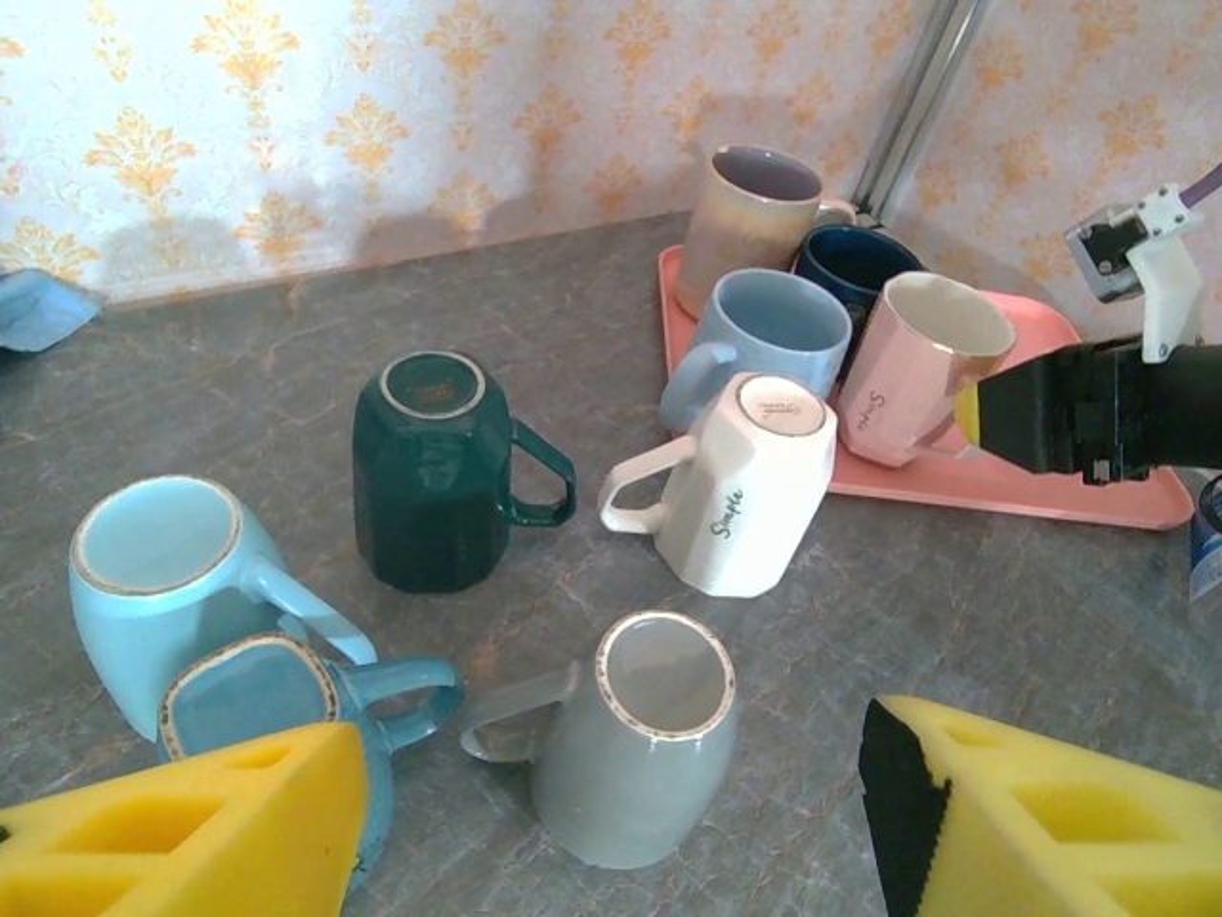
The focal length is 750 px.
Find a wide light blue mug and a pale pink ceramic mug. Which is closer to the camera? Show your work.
Wide light blue mug: pixel (774, 323), depth ≈ 51.4 cm
Pale pink ceramic mug: pixel (892, 383), depth ≈ 46.1 cm
Depths: 46.1 < 51.4
Closer: pale pink ceramic mug
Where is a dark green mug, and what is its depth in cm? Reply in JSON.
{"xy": [434, 430], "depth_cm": 32.7}
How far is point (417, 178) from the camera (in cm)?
56.8
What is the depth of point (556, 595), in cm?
40.9
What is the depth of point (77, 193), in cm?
45.9
